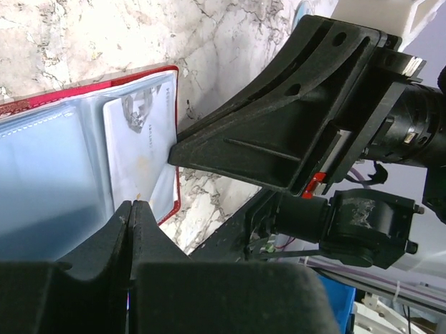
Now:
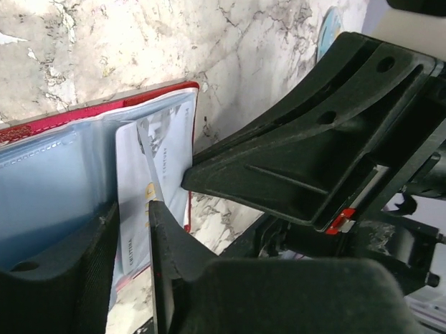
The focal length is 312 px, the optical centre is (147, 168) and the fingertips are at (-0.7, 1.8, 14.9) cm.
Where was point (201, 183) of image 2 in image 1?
[186, 158]
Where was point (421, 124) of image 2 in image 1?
[373, 90]
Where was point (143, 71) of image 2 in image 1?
[127, 55]
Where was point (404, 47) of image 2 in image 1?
[354, 24]
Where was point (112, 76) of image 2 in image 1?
[100, 59]
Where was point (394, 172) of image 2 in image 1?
[355, 135]
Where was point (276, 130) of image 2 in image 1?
[250, 105]
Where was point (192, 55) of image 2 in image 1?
[171, 43]
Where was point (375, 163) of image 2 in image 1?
[338, 128]
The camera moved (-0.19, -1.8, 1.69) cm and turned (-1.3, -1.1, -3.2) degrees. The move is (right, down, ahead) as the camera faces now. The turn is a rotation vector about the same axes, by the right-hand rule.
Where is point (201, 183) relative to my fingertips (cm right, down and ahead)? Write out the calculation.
Same point in image 1: (186, 158)
Lens distortion: small
Without the rotation = (186, 158) rotated by (1.3, 1.1, 3.2) degrees = (193, 153)
Shift in y = 153 − 183 = -30 px
Pixels from centre = 153 − 168 = -15 px
Depth = (focal length × move down − pixels from centre × move ahead) ÷ shift = (312 × (-1.8) − (-15) × 1.69) ÷ (-30) = (-561.6 − (-25.35)) ÷ (-30) = -536.25 ÷ (-30) = 17.9 cm
Right of the camera = (x − centre x) × depth ÷ focal length = (201 − 147) × 17.9 ÷ 312 = 3.1 cm
Down from the camera = (y − centre y) × depth ÷ focal length = (183 − 168) × 17.9 ÷ 312 = 0.9 cm
From the fingertips = (right, down, depth) − fingertips = (3.1, 0.9, 17.9) − (-0.7, 1.8, 14.9) = (3.8, -0.9, 3.0) cm
If I closed now, would that point be between the fingertips? no
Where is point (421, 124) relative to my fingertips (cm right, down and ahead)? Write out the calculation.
Same point in image 1: (373, 90)
Lens distortion: small
Without the rotation = (373, 90) rotated by (1.3, 1.1, 3.2) degrees = (388, 94)
Shift in x = 388 − 421 = -33 px
Pixels from centre = 388 − 147 = 241 px
Depth = (focal length × move right − pixels from centre × move ahead) ÷ shift = (312 × (-0.19) − 241 × 1.69) ÷ (-33) = (-59.28 − 407.29) ÷ (-33) = -466.57 ÷ (-33) = 14.1 cm
Right of the camera ≈ 12.6 cm
Down from the camera ≈ -2.0 cm
From the fingertips = (right, down, depth) − fingertips = (12.6, -2.0, 14.1) − (-0.7, 1.8, 14.9) = (13.3, -3.8, -0.8) cm
If I closed now, would that point be between the fingertips? no
